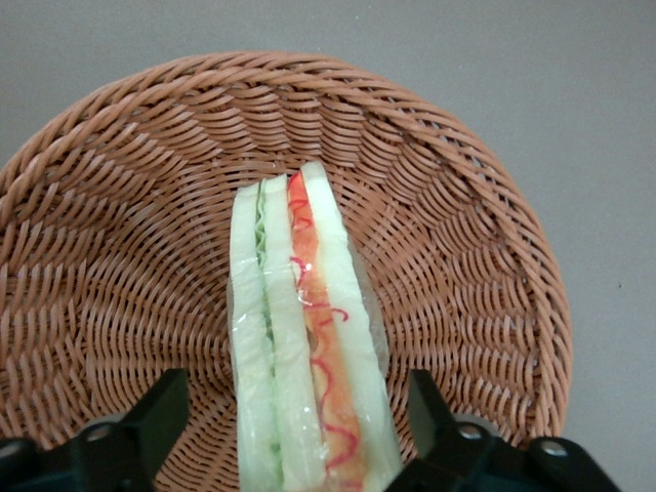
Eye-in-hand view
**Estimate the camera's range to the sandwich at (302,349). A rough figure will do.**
From the viewpoint of this photo, the sandwich at (302,349) is 13 cm away.

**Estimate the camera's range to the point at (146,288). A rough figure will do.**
From the viewpoint of this photo, the point at (146,288) is 22 cm away.

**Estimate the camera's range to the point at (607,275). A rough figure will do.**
From the viewpoint of this photo, the point at (607,275) is 25 cm away.

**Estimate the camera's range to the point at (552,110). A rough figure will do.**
From the viewpoint of this photo, the point at (552,110) is 23 cm away.

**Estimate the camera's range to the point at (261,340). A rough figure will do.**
From the viewpoint of this photo, the point at (261,340) is 14 cm away.

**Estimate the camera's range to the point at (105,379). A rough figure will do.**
From the viewpoint of this photo, the point at (105,379) is 23 cm away.

